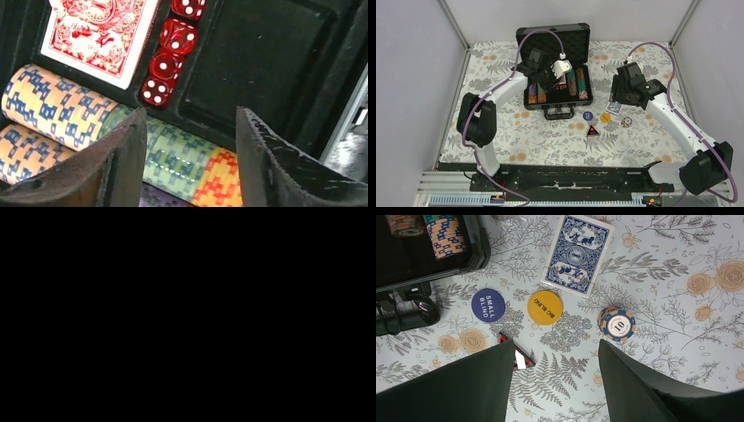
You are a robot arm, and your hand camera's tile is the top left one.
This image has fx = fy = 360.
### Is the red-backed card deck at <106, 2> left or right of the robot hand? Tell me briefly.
The red-backed card deck at <106, 2> lies to the gripper's left.

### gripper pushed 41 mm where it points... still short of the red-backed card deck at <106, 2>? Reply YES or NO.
YES

